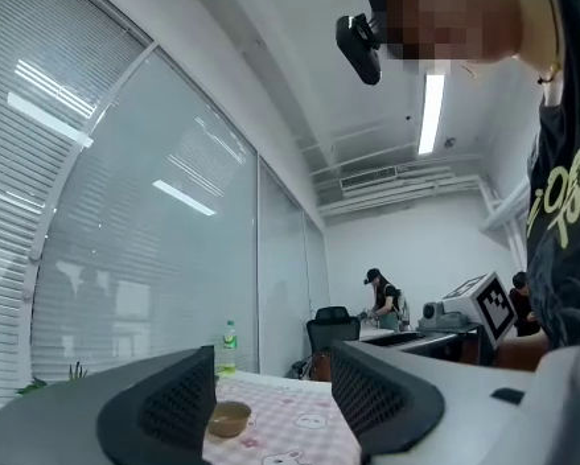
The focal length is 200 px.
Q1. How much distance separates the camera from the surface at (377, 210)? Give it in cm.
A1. The surface at (377, 210) sits about 347.1 cm away.

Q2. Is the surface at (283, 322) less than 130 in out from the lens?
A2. Yes

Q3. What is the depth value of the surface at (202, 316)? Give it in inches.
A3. Approximately 30.5 in.

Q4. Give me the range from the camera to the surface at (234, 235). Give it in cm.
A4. 111.7 cm from the camera.

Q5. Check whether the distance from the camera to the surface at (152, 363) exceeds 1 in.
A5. Yes

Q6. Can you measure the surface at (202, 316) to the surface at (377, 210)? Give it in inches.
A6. Roughly 134.2 in in a straight line.

